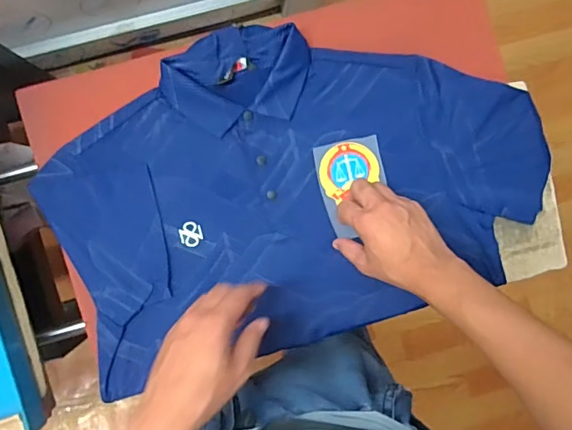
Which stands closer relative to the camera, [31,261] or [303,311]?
[303,311]

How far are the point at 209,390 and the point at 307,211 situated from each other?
0.273 m

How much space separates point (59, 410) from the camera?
4.562ft

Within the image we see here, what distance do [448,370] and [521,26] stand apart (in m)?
1.046

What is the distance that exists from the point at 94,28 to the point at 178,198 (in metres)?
0.785

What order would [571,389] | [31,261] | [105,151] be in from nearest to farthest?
[571,389]
[105,151]
[31,261]

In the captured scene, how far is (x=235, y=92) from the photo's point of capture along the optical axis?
61.0 cm

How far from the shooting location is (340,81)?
0.627 metres

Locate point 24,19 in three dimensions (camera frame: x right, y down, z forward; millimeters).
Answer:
(-581, -435, 1091)

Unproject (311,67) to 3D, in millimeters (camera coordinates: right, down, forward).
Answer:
(33, -186, 620)

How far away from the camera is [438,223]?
625mm

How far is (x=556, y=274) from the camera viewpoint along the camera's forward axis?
1467 mm

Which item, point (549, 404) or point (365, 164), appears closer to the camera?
point (549, 404)

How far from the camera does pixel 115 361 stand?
0.618 m

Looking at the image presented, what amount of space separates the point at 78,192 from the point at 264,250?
24.1cm

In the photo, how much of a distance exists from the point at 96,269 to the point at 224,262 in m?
0.158

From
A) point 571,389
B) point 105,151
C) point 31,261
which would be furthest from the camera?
point 31,261

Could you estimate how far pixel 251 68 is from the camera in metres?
0.609

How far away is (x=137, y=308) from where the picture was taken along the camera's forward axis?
0.611 m

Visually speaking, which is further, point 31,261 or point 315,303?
point 31,261

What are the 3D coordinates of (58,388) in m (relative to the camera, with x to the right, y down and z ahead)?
(-0.629, 0.480, 1.355)

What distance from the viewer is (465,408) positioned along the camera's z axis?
4.588ft

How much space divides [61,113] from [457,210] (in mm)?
530
